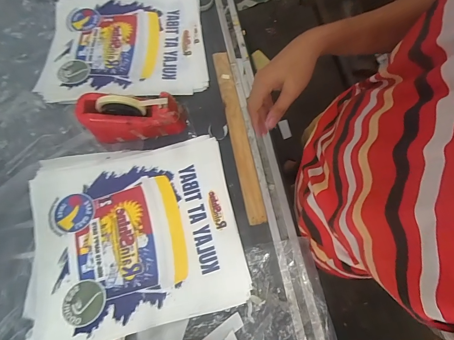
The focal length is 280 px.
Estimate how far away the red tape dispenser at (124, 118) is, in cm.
61.4
